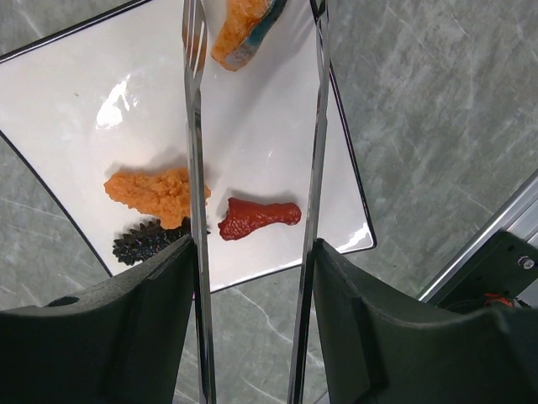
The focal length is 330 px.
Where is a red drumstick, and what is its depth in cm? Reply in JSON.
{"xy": [256, 219], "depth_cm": 24.8}
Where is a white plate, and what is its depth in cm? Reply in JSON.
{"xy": [76, 102], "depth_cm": 21.1}
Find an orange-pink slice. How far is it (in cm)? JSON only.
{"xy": [242, 29], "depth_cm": 18.9}
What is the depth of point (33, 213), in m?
0.26
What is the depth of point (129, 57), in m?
0.20
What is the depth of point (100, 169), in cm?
23.5
